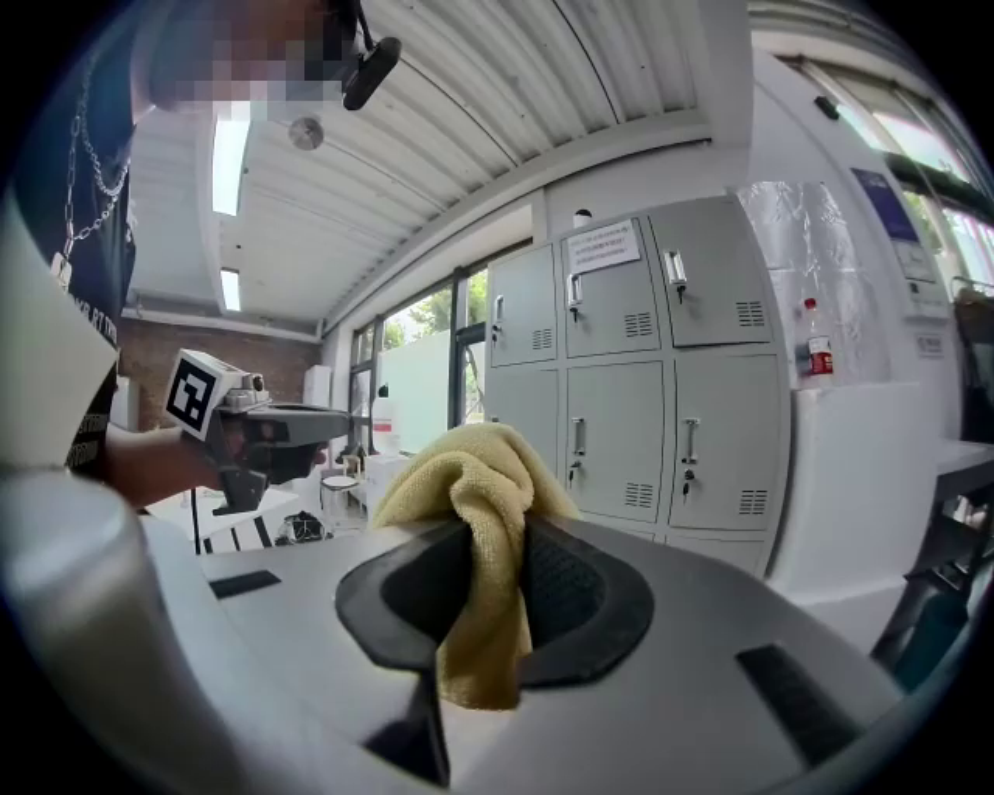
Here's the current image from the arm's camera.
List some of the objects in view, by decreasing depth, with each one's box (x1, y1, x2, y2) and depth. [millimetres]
- round stool: [321, 475, 359, 534]; 2120 mm
- white plastic jug: [371, 385, 401, 455]; 1802 mm
- gray metal locker: [488, 245, 558, 366]; 805 mm
- gray metal locker: [485, 370, 559, 475]; 763 mm
- gray metal locker: [561, 220, 660, 357]; 614 mm
- white paper notice: [567, 220, 640, 275]; 605 mm
- gray metal locker: [567, 362, 663, 522]; 594 mm

